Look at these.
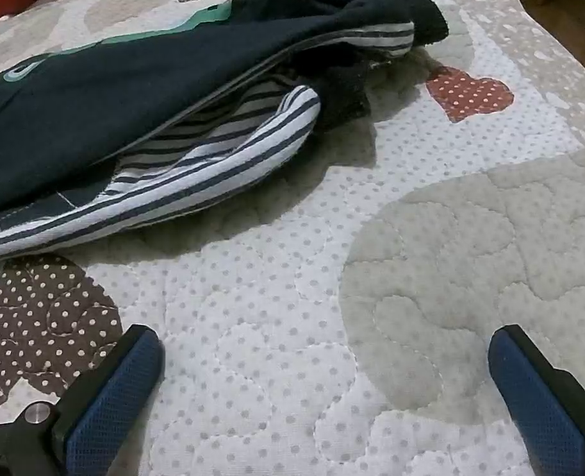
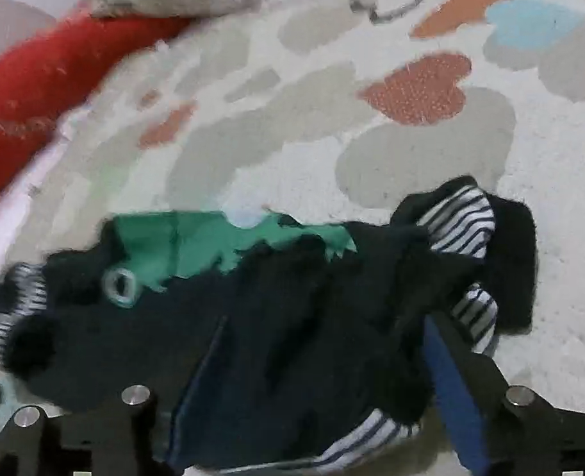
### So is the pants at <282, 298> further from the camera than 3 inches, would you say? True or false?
True.

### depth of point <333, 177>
10.1 inches.

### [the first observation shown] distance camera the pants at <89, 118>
5.8 inches.

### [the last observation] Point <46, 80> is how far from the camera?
25.1 inches.

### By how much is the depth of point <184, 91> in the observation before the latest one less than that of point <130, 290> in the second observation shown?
4.5 inches.

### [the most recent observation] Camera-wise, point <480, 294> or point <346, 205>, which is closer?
Point <480, 294>.

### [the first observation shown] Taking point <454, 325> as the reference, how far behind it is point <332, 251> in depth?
0.8 inches.

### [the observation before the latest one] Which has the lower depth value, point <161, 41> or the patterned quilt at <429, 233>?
The patterned quilt at <429, 233>.

